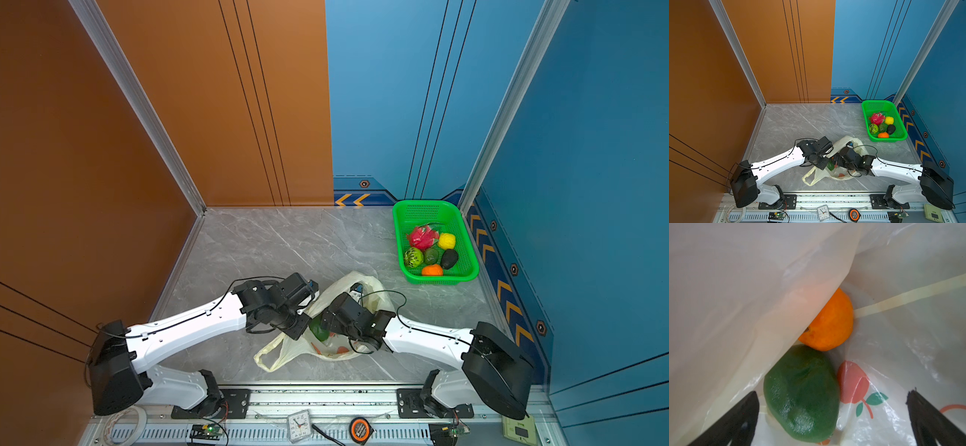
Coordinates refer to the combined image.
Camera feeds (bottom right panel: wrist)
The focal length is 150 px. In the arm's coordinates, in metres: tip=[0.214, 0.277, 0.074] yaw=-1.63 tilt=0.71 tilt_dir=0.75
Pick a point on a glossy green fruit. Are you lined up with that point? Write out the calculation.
Glossy green fruit: pixel (802, 392)
Where the gripper would land, going straight down: (866, 368)
Gap right in the image ≈ -0.047 m
Gap up in the image ≈ -0.018 m
Image right, in the arm's axes = (cos(yaw), sin(yaw)) = (cos(-1.63), sin(-1.63)) = (-0.059, -0.998)
Image up, in the arm's axes = (-sin(yaw), cos(yaw)) = (0.998, -0.059)
Move = gap right × image right + gap up × image up = -0.047 × (-0.059, -0.998) + (-0.018) × (0.998, -0.059) = (-0.015, 0.048) m
Target = tip + move = (0.214, 0.277) + (-0.015, 0.048) = (0.199, 0.325) m
Length of the move = √((-0.015)² + 0.048²) = 0.050 m
Lined up (within 0.02 m)? 0.050 ≥ 0.02, so no
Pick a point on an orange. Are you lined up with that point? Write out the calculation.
Orange: pixel (829, 321)
Where the gripper would land, going straight down: (866, 368)
Gap right in the image ≈ -0.022 m
Gap up in the image ≈ 0.045 m
Image right, in the arm's axes = (cos(yaw), sin(yaw)) = (cos(-1.63), sin(-1.63)) = (-0.059, -0.998)
Image up, in the arm's axes = (-sin(yaw), cos(yaw)) = (0.998, -0.059)
Move = gap right × image right + gap up × image up = -0.022 × (-0.059, -0.998) + 0.045 × (0.998, -0.059) = (0.046, 0.019) m
Target = tip + move = (0.214, 0.277) + (0.046, 0.019) = (0.260, 0.296) m
Length of the move = √(0.046² + 0.019²) = 0.050 m
Lined up (within 0.02 m)? 0.050 ≥ 0.02, so no
